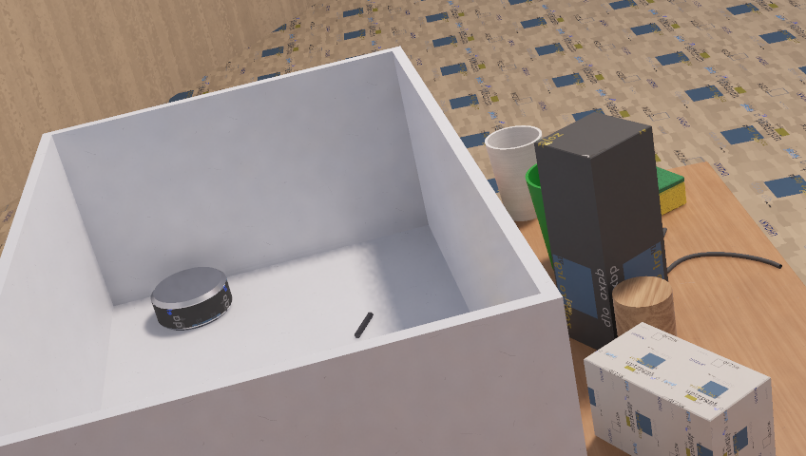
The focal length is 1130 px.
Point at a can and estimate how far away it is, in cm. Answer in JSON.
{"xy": [191, 298], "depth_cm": 120.7}
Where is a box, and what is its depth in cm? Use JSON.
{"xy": [677, 398], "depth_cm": 82.9}
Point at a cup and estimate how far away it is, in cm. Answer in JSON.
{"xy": [513, 167], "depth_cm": 126.2}
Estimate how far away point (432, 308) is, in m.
1.159
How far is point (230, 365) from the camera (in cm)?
113.7
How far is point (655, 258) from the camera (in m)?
1.016
